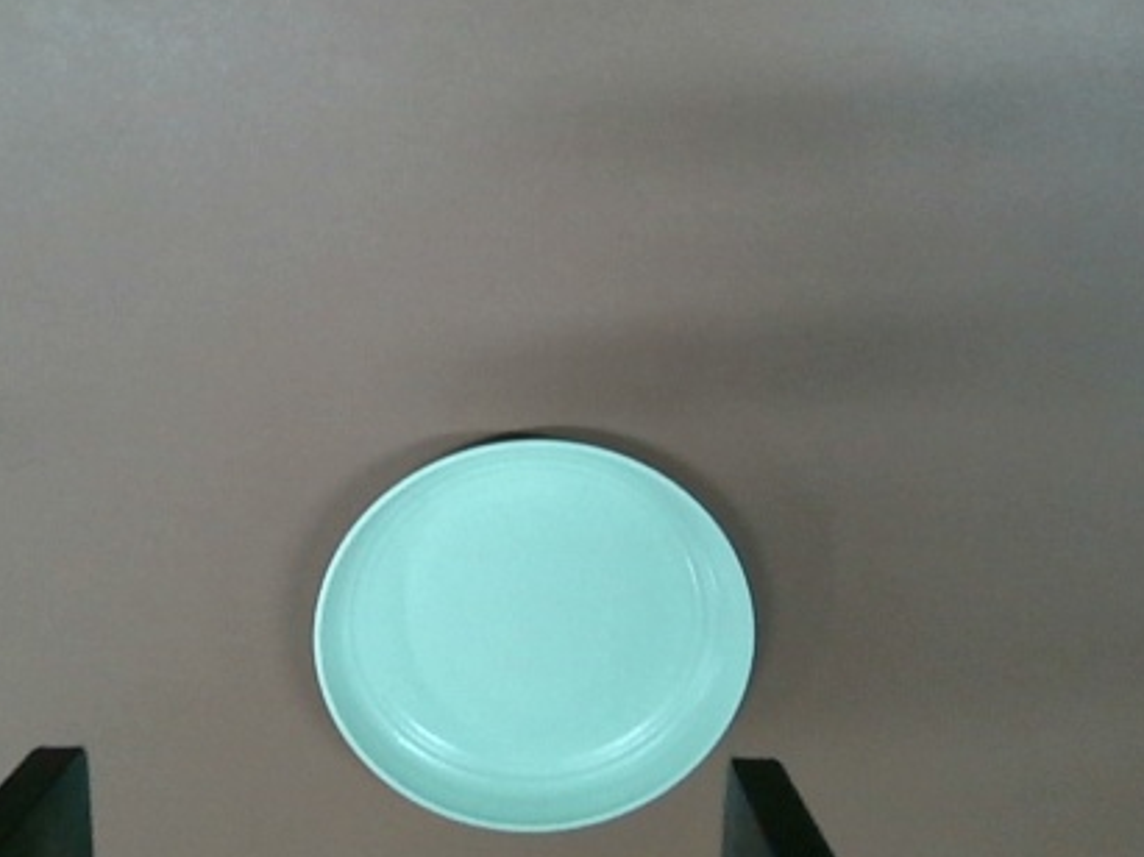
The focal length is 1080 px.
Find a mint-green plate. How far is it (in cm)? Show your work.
Position in the image: (533, 633)
Edge pixels: (315, 635), (752, 635)
Size in pixels = 752 − 315 = 437 px
Physical size ≈ 20.0 cm
Distance from the camera = focal length × physical size / size in pixels = 1080 × 20.0 / 437 = 49.4 cm
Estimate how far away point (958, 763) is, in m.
0.539
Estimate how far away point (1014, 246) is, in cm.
46.4
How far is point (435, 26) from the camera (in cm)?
44.0
